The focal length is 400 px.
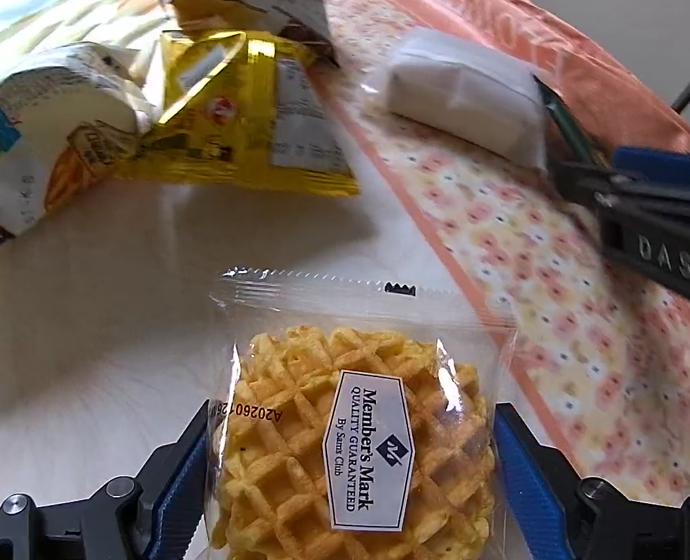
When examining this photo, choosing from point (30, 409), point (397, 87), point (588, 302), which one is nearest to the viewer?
point (30, 409)

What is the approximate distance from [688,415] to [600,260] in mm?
87

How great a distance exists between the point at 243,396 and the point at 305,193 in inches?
3.90

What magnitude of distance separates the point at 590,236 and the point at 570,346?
65mm

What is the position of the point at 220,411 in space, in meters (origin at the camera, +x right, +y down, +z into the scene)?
(-0.032, 0.033, 0.095)

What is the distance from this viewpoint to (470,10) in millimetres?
247

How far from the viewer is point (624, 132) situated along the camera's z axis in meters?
0.16

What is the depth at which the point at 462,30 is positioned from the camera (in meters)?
0.25

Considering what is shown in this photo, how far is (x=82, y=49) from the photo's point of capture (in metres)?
0.12

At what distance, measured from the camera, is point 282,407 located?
9.2cm

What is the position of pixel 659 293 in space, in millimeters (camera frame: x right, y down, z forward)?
(158, 4, 157)

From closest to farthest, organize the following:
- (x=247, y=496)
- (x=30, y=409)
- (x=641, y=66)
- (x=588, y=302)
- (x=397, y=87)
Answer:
(x=247, y=496) → (x=30, y=409) → (x=588, y=302) → (x=397, y=87) → (x=641, y=66)

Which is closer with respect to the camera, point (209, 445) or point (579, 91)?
point (209, 445)

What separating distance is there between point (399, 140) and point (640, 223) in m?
0.12

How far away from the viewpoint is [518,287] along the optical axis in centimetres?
14.9

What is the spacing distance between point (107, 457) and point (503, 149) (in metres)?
0.22

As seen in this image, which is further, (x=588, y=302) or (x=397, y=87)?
(x=397, y=87)

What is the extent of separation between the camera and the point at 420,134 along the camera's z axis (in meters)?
0.20

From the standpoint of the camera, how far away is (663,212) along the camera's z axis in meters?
0.11

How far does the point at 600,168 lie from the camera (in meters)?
0.14

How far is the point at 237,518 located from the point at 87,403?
78 millimetres

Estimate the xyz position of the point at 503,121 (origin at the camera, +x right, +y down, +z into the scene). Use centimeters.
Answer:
(7.7, -7.9, 17.6)

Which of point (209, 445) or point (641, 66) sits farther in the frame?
point (641, 66)
